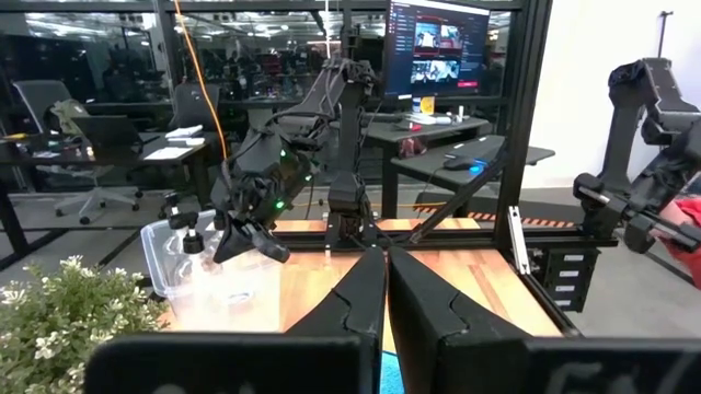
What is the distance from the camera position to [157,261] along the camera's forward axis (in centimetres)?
52.4

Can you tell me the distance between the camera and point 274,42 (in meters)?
3.453

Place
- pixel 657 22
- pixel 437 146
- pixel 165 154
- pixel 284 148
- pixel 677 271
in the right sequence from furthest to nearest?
1. pixel 657 22
2. pixel 677 271
3. pixel 165 154
4. pixel 437 146
5. pixel 284 148

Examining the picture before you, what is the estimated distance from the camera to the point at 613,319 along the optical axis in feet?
6.083

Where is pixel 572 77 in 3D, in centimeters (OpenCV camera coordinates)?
(201.8, -114.6, 324.2)

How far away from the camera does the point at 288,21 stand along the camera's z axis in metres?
3.409

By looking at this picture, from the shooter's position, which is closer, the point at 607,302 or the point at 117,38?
the point at 607,302

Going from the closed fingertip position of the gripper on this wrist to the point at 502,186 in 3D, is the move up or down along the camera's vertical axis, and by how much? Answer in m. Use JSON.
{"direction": "up", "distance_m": 0.051}

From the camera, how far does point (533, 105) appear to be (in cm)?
71.2

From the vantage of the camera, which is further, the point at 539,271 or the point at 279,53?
the point at 279,53

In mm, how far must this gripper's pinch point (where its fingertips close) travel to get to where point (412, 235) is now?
740

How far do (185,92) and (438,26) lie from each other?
2602mm

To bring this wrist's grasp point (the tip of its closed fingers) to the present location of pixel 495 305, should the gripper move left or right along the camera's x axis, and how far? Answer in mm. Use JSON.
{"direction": "right", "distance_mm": 253}

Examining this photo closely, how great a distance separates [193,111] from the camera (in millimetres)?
3087

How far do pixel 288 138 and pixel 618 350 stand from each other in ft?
1.637

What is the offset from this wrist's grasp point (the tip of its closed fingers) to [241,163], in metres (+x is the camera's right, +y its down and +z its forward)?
(-0.165, -0.071, 0.380)

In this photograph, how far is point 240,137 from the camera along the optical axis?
141.54 inches

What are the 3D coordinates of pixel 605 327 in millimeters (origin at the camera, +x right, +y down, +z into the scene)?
(1286, 647, 1793)

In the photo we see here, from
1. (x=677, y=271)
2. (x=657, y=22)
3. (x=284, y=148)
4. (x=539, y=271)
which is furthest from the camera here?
(x=657, y=22)

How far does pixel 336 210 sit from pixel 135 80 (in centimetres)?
344.3

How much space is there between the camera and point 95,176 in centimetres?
324.4

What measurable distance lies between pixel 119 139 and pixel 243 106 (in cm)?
157.5

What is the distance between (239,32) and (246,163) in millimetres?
3462

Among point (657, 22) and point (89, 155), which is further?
point (657, 22)

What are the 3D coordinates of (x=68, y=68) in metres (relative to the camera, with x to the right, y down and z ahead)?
(-2.636, -1.230, 3.242)

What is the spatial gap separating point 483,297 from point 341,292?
0.676 m

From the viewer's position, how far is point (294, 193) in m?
0.545
